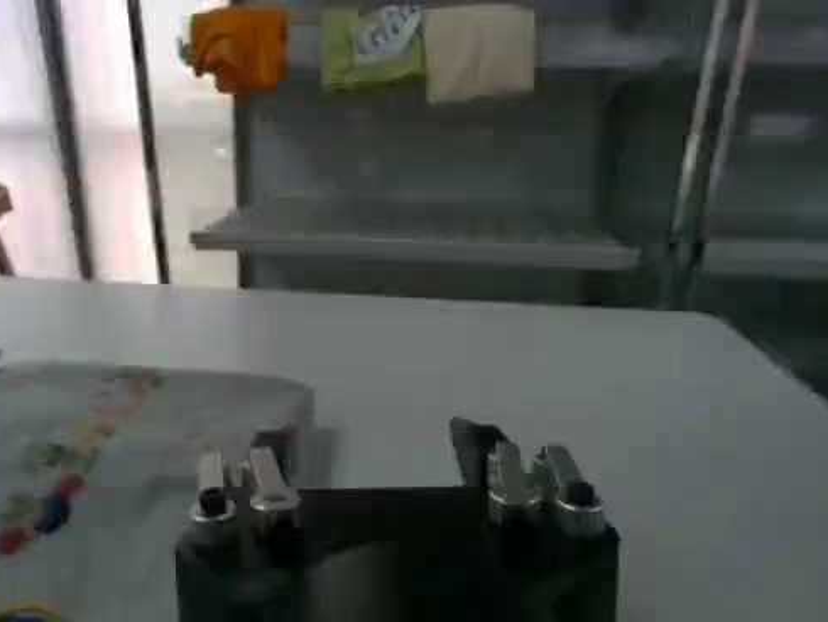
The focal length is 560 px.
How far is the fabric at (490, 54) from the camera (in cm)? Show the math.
Physical size ≈ 19.0 cm
Edge pixels: (424, 54), (534, 54)
Size in pixels = 534 − 424 = 110 px
Distance from the camera = focal length × physical size ÷ size in pixels = 560 × 19.0 ÷ 110 = 96.7 cm
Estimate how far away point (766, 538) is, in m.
0.26
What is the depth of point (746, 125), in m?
1.25
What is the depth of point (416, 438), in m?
0.35
